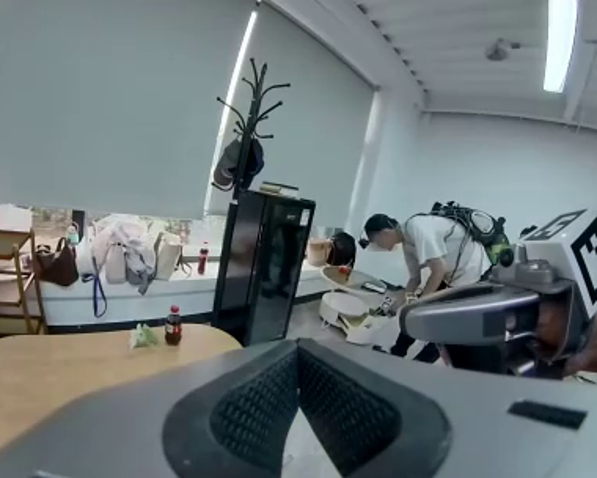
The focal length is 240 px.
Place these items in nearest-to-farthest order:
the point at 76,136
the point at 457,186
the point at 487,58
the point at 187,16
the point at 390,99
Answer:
the point at 76,136 < the point at 187,16 < the point at 487,58 < the point at 390,99 < the point at 457,186

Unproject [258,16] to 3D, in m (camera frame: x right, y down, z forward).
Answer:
(-0.300, -1.698, 1.366)

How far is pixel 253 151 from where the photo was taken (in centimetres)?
120.1

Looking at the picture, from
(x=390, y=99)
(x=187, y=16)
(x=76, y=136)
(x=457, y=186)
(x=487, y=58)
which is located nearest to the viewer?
(x=76, y=136)

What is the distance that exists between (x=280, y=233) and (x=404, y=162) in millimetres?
2449

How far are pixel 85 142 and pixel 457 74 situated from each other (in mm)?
3577

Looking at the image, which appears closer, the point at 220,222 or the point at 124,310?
the point at 124,310

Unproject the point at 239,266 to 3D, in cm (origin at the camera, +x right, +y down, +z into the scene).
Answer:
(-34.3, 16.4, 136.7)

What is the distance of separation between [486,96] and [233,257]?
140.51 inches

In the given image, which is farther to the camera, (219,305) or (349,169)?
(349,169)

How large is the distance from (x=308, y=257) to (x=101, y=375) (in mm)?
2074

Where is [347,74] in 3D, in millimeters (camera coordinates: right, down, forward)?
(534, -1720, 2145)

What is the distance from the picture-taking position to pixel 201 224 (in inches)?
72.82

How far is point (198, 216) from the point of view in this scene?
5.365ft

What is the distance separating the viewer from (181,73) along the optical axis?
1225 mm

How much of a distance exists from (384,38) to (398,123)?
3.437 ft

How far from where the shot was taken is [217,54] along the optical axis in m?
1.317

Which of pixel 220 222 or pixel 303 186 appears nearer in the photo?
pixel 220 222

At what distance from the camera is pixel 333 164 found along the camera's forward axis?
238.0 centimetres

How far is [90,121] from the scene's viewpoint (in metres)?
0.992

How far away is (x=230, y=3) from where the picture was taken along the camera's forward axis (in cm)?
120.8

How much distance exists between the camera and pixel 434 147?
2964 mm

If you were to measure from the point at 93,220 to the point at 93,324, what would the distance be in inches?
26.04
